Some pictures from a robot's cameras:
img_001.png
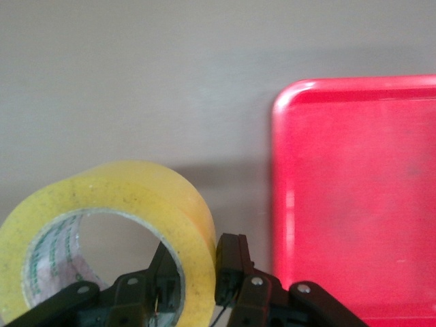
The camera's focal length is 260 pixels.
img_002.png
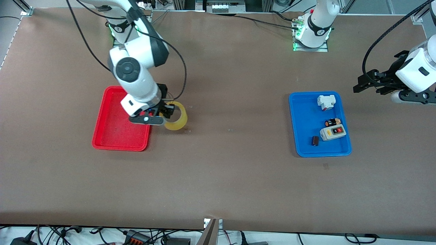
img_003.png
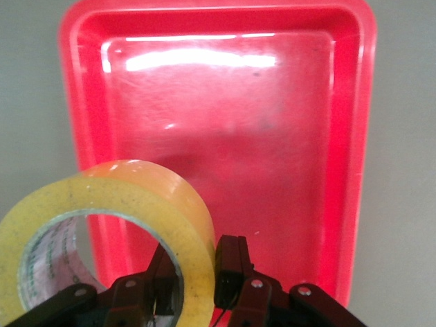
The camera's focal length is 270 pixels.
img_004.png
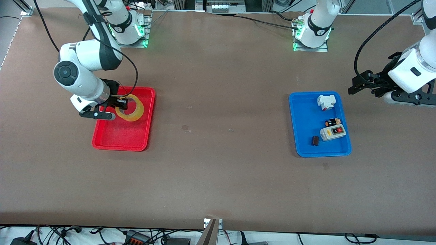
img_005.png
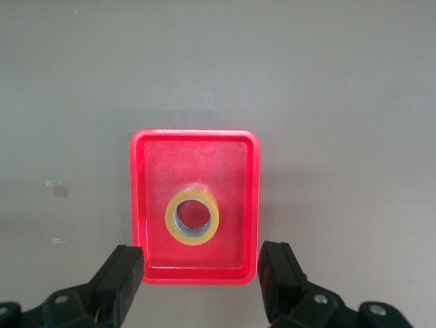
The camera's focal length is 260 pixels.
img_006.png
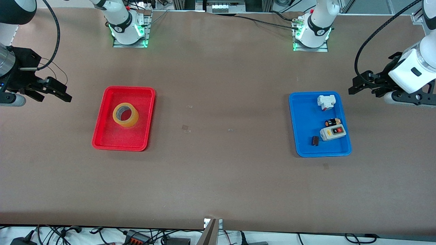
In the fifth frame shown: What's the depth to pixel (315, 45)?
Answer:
53.7 centimetres.
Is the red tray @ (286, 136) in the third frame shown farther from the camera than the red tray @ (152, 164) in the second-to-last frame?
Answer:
No.
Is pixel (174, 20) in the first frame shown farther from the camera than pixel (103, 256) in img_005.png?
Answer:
No.
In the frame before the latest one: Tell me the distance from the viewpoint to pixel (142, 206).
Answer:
56.6 centimetres.
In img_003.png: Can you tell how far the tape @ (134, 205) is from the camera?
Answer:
11.4 centimetres.
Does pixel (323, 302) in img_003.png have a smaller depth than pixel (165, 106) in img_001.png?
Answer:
Yes.
